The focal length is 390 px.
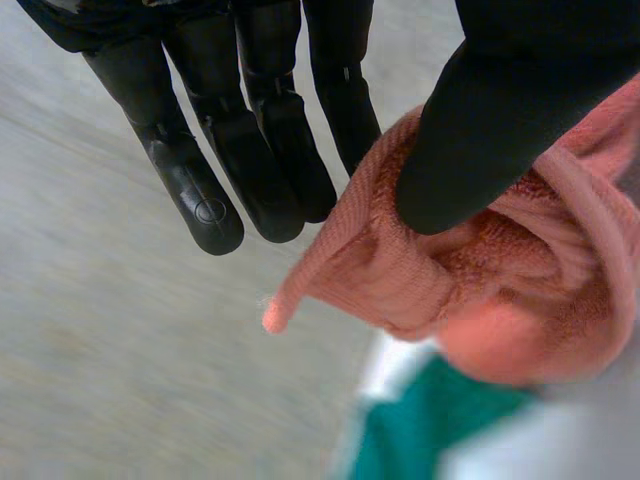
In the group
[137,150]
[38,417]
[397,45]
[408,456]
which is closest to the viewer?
[408,456]

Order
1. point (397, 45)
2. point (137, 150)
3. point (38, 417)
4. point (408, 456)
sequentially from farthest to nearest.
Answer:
point (397, 45)
point (137, 150)
point (38, 417)
point (408, 456)

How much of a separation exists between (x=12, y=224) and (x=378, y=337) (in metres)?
0.546

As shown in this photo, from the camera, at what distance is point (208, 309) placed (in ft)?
1.867

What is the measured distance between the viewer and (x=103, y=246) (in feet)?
1.825

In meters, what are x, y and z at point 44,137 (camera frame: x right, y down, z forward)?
(-0.409, -0.157, 0.575)

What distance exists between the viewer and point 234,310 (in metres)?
0.578

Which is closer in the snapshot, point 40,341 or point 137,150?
point 40,341

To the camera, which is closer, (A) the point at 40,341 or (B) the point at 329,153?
(A) the point at 40,341

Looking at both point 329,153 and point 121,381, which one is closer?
point 121,381

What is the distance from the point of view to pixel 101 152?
58.9 centimetres

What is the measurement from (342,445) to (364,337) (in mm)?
158

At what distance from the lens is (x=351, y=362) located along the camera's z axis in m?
0.600

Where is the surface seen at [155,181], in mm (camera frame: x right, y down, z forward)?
(-253, -95, 598)

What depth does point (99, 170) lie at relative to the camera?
1.908 ft

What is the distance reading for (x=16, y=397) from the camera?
19.17 inches

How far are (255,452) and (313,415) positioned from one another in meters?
0.093

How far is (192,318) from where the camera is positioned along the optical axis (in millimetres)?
561

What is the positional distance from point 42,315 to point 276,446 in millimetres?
361

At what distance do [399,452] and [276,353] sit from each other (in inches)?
11.53

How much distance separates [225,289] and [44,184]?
0.979 feet

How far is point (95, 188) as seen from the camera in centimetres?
57.4

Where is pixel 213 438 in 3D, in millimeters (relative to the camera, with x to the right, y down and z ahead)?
(-145, 264, 528)
